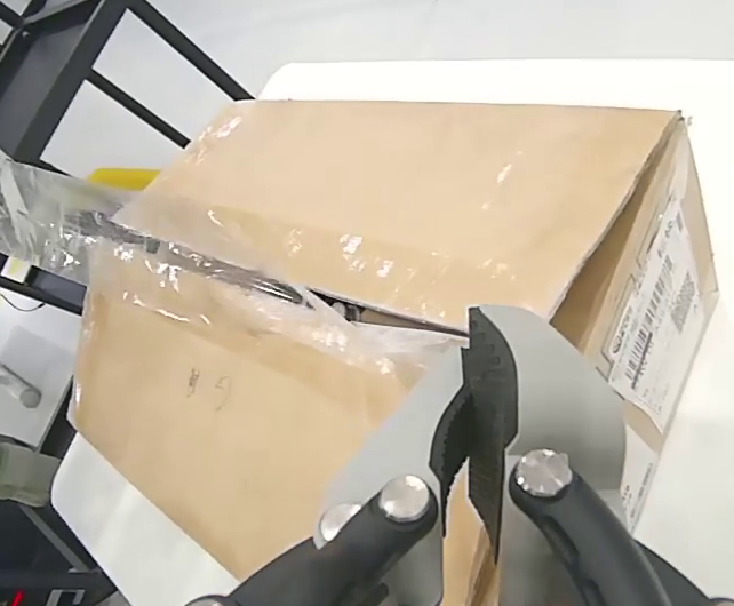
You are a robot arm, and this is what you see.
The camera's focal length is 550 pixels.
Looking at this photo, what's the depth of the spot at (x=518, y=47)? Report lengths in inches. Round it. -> 55in
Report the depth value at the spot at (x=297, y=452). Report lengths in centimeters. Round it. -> 23cm
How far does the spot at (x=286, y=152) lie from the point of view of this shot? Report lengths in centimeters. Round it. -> 33cm
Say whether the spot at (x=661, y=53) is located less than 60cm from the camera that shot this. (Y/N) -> N
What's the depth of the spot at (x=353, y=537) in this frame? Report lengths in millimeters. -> 77mm
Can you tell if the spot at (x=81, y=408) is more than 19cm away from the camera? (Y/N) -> Y
